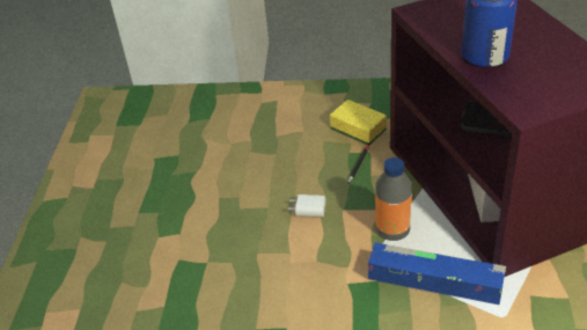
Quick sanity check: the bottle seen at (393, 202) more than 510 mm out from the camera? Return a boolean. True
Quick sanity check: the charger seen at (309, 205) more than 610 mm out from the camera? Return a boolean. True
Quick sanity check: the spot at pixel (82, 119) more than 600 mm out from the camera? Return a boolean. True
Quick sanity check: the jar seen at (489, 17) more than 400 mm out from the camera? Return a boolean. True
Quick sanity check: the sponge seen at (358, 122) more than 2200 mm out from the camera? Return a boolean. False
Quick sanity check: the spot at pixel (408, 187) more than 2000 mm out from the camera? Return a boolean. False
